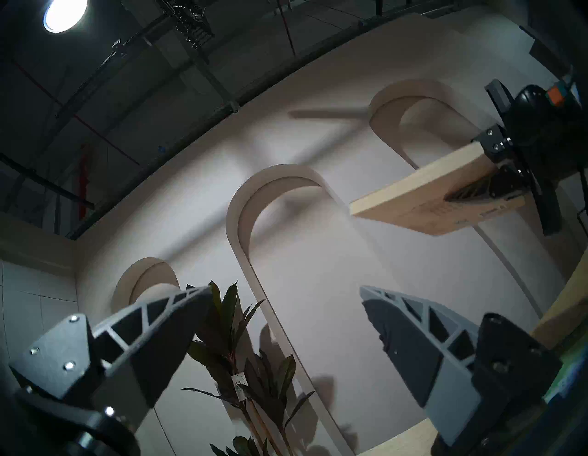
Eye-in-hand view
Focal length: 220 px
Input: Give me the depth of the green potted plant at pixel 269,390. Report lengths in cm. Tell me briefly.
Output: About 104.9 centimetres from the camera.
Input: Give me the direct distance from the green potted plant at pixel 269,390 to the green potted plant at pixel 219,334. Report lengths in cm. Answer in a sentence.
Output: It comes to 38.3 centimetres.
